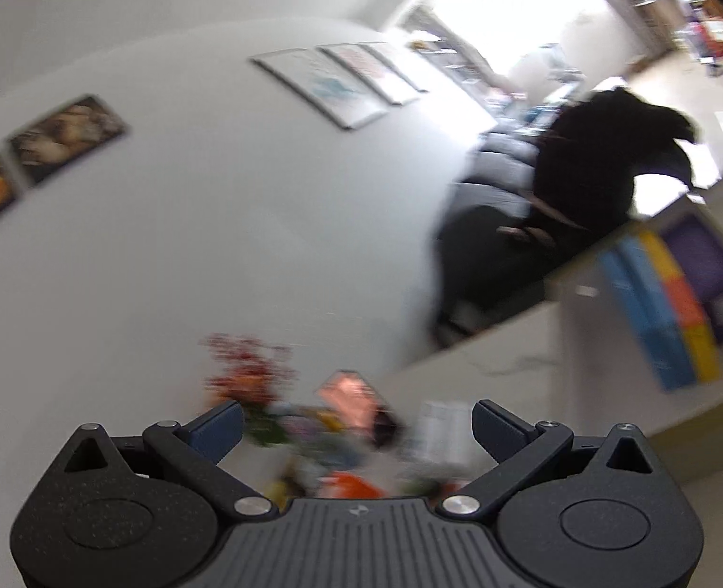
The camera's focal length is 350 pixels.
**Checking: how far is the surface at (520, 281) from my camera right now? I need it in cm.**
130.8cm

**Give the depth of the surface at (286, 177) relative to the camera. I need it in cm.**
128.8cm

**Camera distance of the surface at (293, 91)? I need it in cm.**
158.3cm

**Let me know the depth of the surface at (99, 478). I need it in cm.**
5.1cm

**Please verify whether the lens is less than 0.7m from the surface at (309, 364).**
No

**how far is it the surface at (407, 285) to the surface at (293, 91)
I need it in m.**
1.149m

